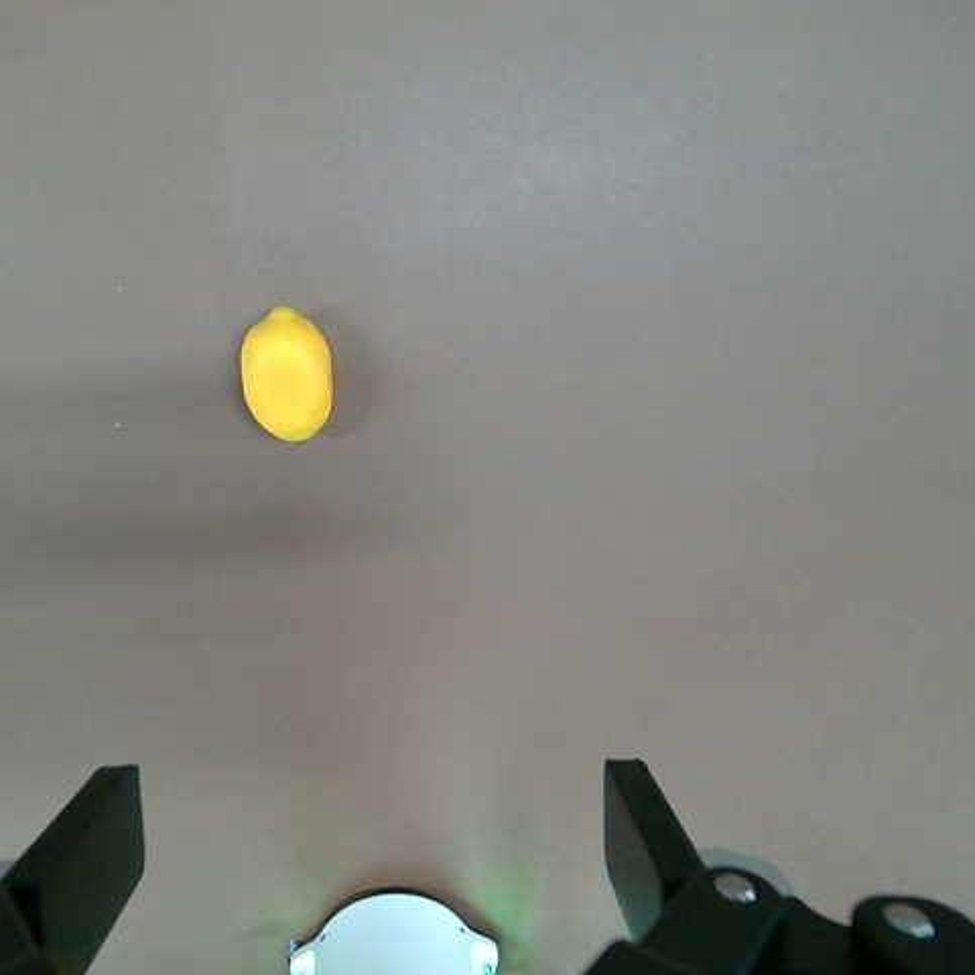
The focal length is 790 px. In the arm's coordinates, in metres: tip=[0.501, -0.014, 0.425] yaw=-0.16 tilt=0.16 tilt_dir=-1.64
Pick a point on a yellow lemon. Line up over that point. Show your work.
Yellow lemon: pixel (287, 380)
Going straight down, the gripper lands at: (395, 414)
Offset right in the picture ≈ -0.069 m
Offset up in the picture ≈ 0.033 m
Picture right, in the arm's axes = (cos(yaw), sin(yaw)) = (cos(-0.16), sin(-0.16)) = (0.987, -0.159)
Picture up, in the arm's axes = (-sin(yaw), cos(yaw)) = (0.159, 0.987)
Move = offset right × picture right + offset up × picture up = -0.069 × (0.987, -0.159) + 0.033 × (0.159, 0.987) = (-0.063, 0.044) m
Goal = tip + move = (0.501, -0.014) + (-0.063, 0.044) = (0.438, 0.030) m
Distance to move = √((-0.063)² + 0.044²) = 0.077 m
Lined up already (within 0.02 m)? 0.077 ≥ 0.02, so no
